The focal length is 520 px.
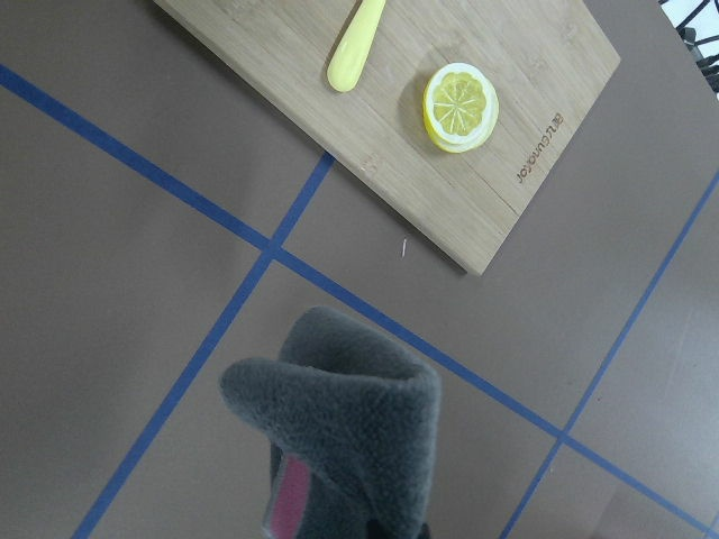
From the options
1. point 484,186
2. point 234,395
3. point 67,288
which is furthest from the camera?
point 484,186

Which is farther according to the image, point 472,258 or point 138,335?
point 472,258

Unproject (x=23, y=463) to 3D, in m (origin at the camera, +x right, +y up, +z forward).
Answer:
(-0.218, -0.123, 0.336)

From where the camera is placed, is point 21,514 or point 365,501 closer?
point 365,501

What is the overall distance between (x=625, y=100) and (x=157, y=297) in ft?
1.504

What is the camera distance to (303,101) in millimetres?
353

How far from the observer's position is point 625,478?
2.074ft

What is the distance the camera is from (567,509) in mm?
594

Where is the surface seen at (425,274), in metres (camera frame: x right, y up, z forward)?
(0.055, -0.002, 0.444)

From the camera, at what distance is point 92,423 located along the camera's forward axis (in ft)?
1.148

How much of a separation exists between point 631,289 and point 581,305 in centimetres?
7.6

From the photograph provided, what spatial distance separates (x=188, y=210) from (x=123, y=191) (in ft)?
0.135

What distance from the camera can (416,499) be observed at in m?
0.140

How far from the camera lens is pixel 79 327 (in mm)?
334

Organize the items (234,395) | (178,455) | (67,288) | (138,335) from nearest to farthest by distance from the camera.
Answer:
(234,395) → (67,288) → (138,335) → (178,455)

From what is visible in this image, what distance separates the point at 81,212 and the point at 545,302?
1.333 ft

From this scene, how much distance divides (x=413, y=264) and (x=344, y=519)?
298mm

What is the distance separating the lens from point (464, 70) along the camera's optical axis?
38.1cm

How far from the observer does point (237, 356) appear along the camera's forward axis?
38.5cm

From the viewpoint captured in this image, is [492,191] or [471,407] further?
[471,407]

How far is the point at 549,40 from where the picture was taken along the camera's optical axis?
17.09 inches

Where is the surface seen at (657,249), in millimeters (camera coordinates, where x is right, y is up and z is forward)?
(326, 25, 571)

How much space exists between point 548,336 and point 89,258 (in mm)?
415
